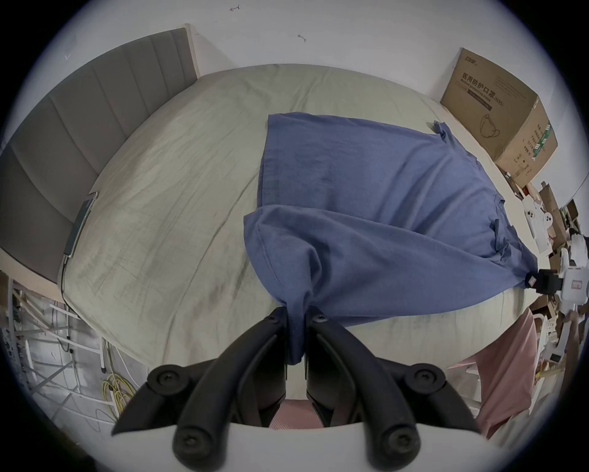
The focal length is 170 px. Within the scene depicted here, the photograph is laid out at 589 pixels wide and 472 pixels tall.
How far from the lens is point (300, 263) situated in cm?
13.4

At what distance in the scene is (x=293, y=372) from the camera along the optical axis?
12.5 centimetres

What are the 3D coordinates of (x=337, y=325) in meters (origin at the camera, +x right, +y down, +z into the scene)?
(0.022, 0.046, 0.082)

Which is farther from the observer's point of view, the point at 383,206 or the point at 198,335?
the point at 383,206

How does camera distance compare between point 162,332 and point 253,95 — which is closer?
point 162,332

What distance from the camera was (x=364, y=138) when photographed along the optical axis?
0.878ft

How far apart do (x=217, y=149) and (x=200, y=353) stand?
0.943 ft

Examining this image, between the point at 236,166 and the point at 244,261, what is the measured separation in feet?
0.471

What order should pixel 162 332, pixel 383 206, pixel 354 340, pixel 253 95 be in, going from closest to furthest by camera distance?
pixel 354 340 < pixel 162 332 < pixel 383 206 < pixel 253 95

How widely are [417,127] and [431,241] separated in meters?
0.379

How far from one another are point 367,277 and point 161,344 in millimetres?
219

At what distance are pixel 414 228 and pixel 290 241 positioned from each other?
161 mm

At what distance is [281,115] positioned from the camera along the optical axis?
29.3cm

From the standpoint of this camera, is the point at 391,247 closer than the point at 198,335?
No

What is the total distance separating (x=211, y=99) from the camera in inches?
14.52

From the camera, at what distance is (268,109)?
31.5cm

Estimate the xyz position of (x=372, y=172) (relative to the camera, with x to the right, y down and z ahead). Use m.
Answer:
(0.113, -0.094, 0.228)

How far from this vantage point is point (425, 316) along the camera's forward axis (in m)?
0.144

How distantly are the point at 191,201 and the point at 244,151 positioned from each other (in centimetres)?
11.3

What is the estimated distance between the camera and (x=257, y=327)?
82mm

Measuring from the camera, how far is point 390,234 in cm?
17.2

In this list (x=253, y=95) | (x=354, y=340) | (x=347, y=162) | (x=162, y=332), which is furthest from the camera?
(x=253, y=95)

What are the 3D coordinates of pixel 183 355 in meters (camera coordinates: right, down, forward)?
(-0.107, 0.114, 0.120)
